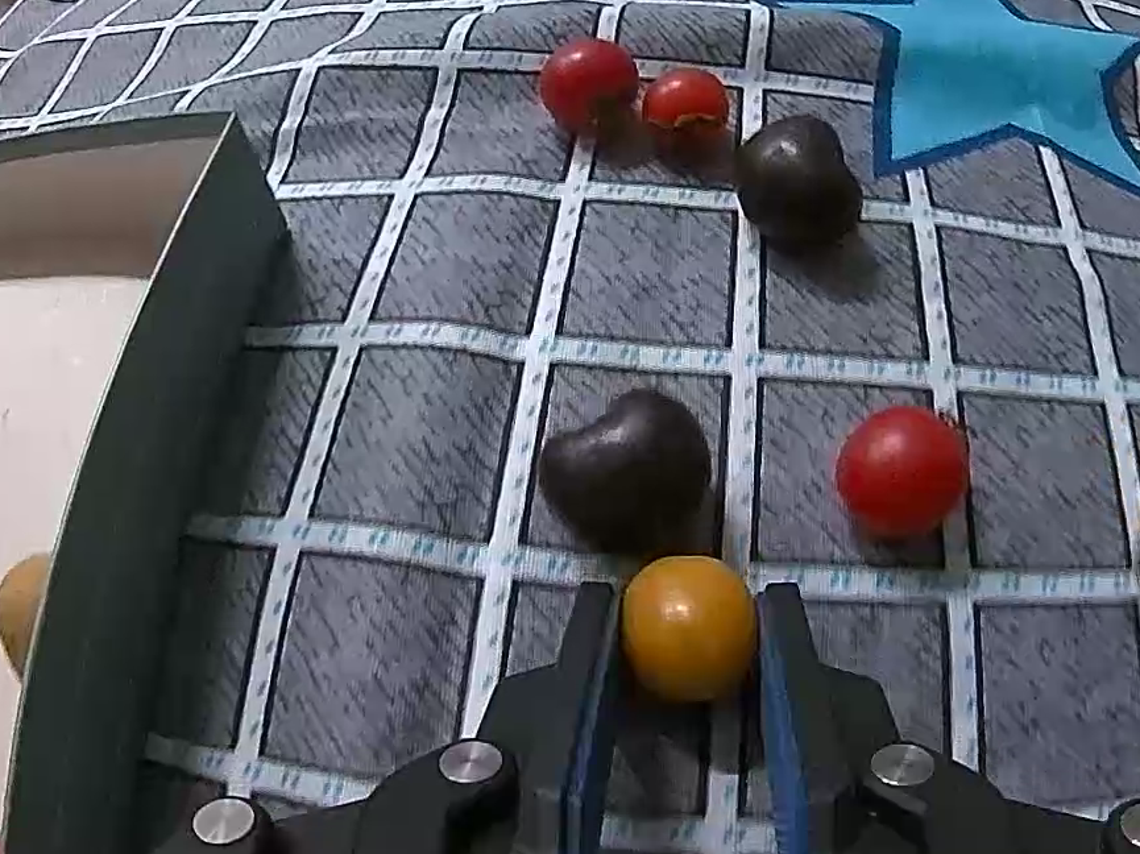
Input: In image pixel coordinates, with x growing rightward, does the dark plum have a larger x value than the red tomato @ (903, 469)?
Output: No.
Input: To slide the yellow-orange tomato @ (689, 627) away from the red tomato @ (903, 469), which way do I push it, left or right, from the camera's view?
Output: Left.
Input: If the robot turns its camera a little to the right, does the dark green box @ (156, 397) move toward the middle of the view?
Output: No.
